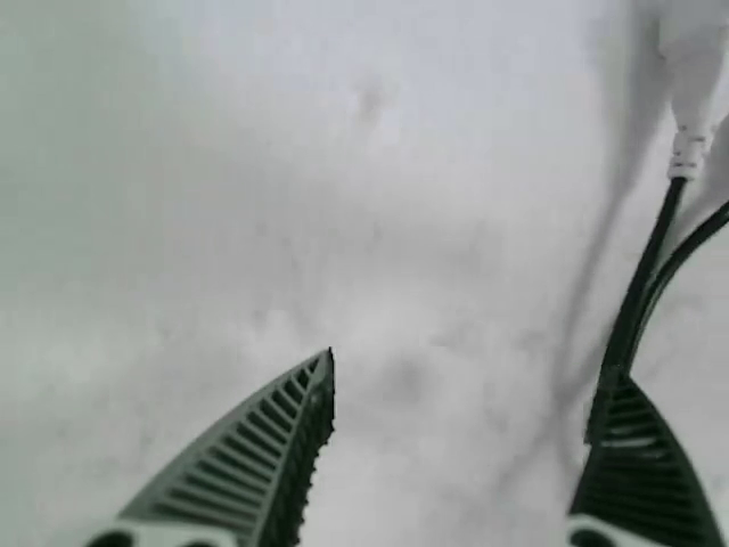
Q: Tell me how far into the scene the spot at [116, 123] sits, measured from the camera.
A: Looks like 0.150 metres.
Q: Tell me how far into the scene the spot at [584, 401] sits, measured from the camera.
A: Looks like 0.161 metres.
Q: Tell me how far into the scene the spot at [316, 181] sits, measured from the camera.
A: Looks like 0.154 metres.
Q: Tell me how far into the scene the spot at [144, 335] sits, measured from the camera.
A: Looks like 0.151 metres.
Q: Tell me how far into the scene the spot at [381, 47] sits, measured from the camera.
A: Looks like 0.156 metres.
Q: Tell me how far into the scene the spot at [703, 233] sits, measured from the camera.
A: Looks like 0.158 metres.
